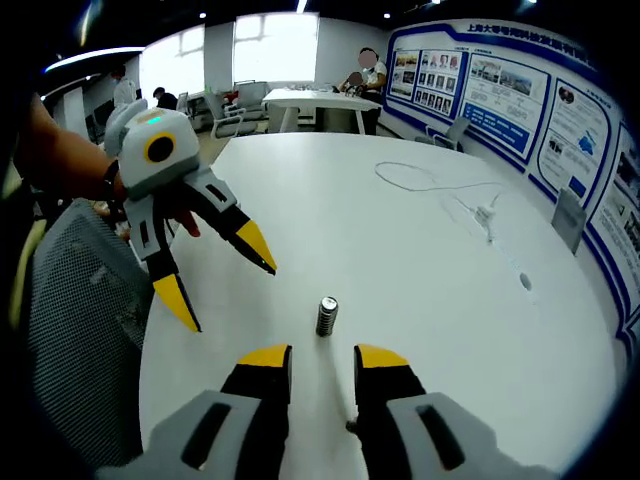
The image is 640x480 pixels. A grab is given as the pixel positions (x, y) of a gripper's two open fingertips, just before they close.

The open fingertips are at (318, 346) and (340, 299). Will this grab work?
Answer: Yes

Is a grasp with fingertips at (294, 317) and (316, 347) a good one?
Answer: No

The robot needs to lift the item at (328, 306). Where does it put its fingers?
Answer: [[314, 305], [337, 334]]

